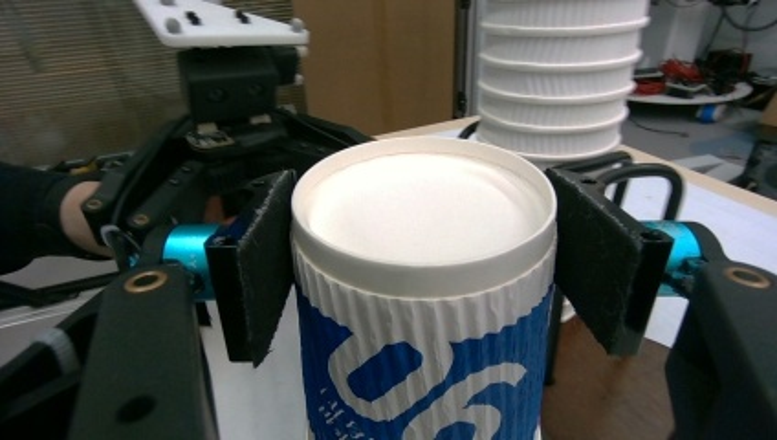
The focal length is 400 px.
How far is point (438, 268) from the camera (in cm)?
7.1
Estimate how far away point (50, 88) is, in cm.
202.1
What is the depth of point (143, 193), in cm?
17.5
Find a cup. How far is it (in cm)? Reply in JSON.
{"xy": [426, 303], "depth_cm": 7.3}
